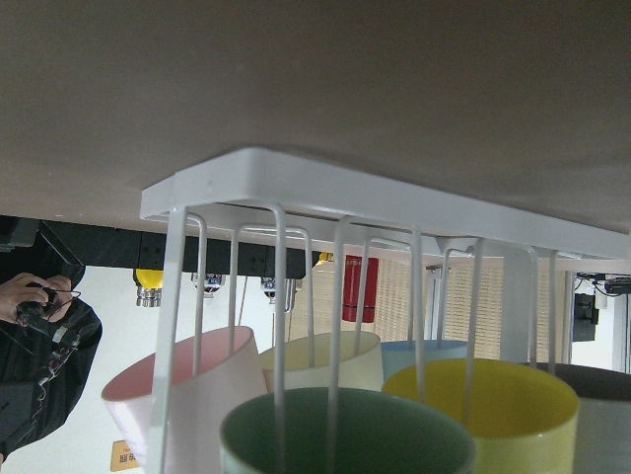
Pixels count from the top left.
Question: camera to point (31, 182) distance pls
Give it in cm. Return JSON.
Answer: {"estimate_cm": 23.2}

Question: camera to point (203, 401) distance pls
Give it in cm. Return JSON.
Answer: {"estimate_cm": 19.6}

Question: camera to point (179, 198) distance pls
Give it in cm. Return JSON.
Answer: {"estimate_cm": 16.9}

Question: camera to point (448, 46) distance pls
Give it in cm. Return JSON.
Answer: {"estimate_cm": 6.5}

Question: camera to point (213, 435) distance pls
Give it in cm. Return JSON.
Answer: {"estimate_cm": 19.9}

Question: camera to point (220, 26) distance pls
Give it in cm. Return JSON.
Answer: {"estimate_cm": 6.4}

